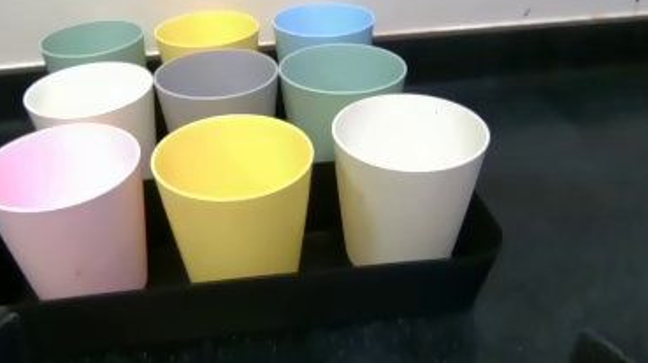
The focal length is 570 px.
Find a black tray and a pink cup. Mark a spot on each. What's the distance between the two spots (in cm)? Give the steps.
Black tray: at (241, 306), depth ≈ 26.9 cm
Pink cup: at (67, 213), depth ≈ 23.6 cm
Gap across the image ≈ 8.4 cm
Depth gap = 26.9 − 23.6 = 3.3 cm
Straight-line distance = √(gap across the image² + depth gap²) = √(8.4² + 3.3²) = 9.0 cm
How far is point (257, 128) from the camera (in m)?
0.286
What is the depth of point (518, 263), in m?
0.319
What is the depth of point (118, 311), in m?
0.263
